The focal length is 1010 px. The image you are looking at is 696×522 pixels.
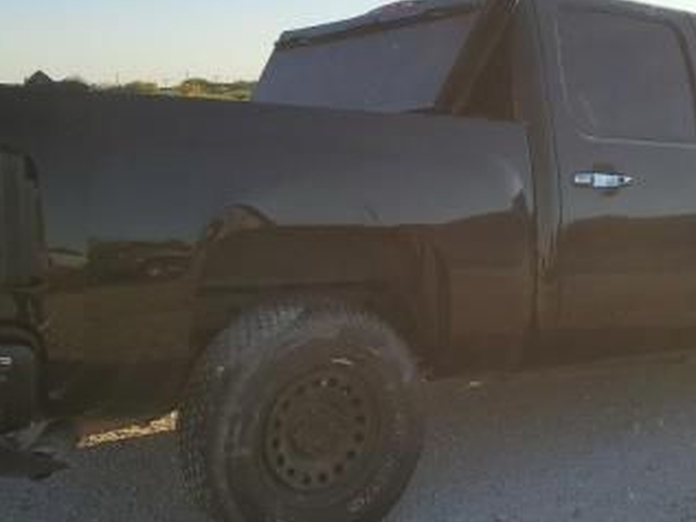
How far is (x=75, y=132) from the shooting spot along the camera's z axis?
287 centimetres

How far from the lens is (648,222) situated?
3998 mm

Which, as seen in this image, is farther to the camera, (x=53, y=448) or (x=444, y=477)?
(x=444, y=477)

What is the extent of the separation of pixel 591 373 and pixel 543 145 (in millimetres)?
2074

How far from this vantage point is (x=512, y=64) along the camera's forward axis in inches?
152

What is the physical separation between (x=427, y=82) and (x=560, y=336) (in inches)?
44.3

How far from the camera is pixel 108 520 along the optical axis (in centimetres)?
370

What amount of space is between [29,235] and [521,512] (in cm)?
196

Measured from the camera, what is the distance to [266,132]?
315cm

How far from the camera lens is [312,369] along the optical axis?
3262 mm

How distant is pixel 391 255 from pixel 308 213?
1.57 ft

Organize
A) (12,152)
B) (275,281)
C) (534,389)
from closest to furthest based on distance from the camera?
(12,152), (275,281), (534,389)

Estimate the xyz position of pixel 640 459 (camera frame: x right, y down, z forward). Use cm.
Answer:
(122, 83, 411)

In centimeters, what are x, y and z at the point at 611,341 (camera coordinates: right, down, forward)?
(106, 32, 401)

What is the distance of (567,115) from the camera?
12.6ft

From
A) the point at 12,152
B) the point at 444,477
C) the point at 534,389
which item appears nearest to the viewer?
the point at 12,152

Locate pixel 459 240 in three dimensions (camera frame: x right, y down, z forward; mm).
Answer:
(396, -73, 3550)

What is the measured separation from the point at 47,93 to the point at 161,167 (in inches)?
14.3

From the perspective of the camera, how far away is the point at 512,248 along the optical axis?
3.66m

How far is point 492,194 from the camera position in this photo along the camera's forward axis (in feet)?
11.9

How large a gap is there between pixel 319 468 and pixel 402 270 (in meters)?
0.77

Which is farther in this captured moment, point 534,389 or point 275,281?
point 534,389

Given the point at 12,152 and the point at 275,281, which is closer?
the point at 12,152
